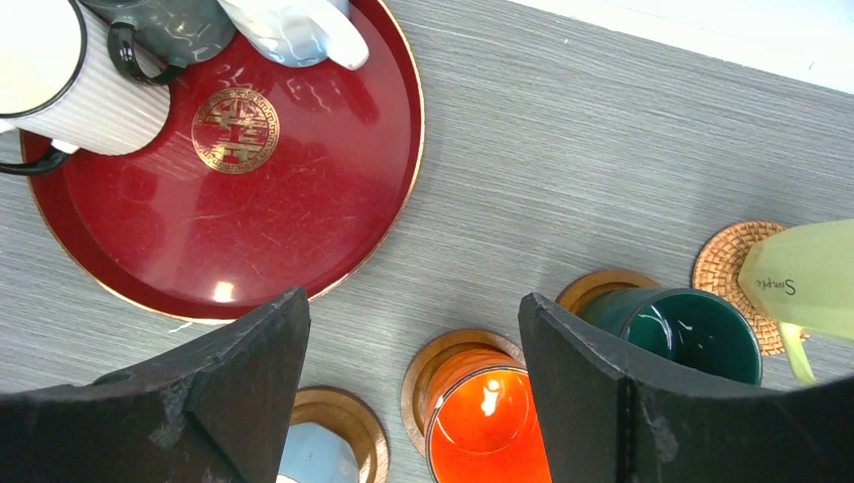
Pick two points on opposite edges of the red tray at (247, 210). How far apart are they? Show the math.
True size: about 28.5 cm
Opposite edges: (101, 284), (417, 73)
Size in pixels = sqrt((417 - 101)^2 + (284 - 73)^2) = 380 px
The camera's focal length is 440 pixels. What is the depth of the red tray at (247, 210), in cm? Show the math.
Depth = focal length * true size / size in pixels = 440 * 28.5 / 380 = 33.0 cm
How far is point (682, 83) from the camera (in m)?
0.360
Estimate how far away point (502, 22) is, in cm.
36.0
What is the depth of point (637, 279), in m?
0.339
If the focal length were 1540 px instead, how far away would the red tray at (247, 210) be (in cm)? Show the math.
Depth = focal length * true size / size in pixels = 1540 * 28.5 / 380 = 115.5 cm
